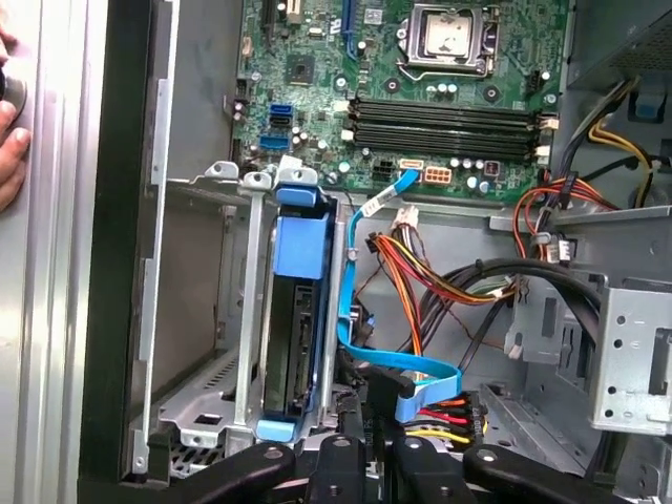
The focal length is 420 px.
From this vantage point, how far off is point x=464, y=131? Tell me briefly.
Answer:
It's about 31.8 centimetres away.
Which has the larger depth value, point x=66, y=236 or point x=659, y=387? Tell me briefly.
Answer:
Point x=66, y=236 is deeper.
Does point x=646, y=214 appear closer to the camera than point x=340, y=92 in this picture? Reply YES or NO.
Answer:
YES.
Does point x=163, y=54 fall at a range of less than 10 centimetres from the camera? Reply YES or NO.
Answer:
NO.
